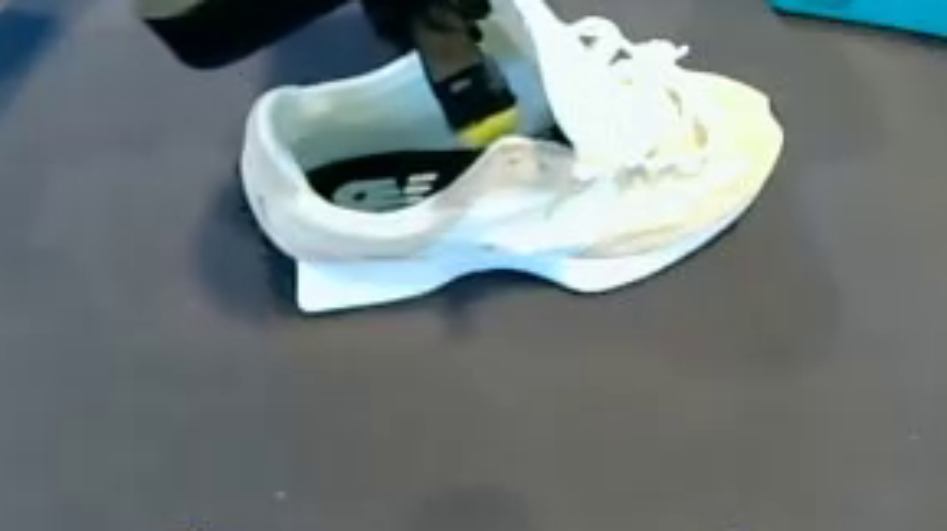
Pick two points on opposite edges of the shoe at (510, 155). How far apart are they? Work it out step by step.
Real span ≈ 20.8 cm
Edges: (299, 261), (683, 69)
Span in pixels = √((683 − 299)² + (261 − 69)²) = 429 px
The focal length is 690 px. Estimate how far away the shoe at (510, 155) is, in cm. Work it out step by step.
Depth = focal length × real span / span in pixels = 690 × 20.8 / 429 = 33.5 cm
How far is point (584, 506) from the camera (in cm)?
33.6
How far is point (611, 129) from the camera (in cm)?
29.9
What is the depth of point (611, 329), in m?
0.37
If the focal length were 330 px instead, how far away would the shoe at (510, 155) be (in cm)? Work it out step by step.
Depth = focal length × real span / span in pixels = 330 × 20.8 / 429 = 16.0 cm
